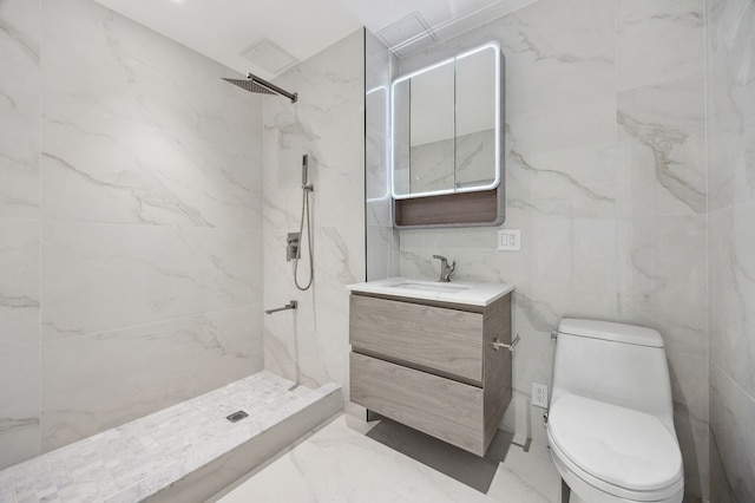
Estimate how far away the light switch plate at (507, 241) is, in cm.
158.9
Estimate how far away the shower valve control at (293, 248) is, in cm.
205.4
